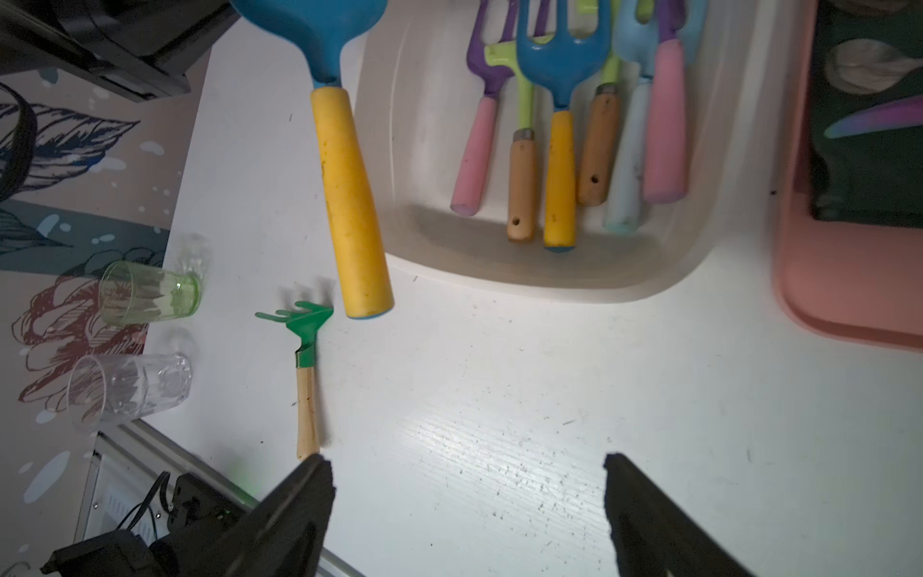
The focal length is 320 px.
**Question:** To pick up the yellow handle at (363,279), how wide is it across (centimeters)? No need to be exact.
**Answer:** Close to 2 cm.

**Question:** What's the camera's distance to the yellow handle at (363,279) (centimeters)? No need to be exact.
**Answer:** The camera is 14 cm from the yellow handle at (363,279).

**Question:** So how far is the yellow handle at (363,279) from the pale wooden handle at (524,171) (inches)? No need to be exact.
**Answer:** Around 7 in.

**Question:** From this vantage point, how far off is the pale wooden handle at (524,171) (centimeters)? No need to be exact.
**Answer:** The camera is 27 cm from the pale wooden handle at (524,171).

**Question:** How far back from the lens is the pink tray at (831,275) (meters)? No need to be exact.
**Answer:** 0.22 m or so.

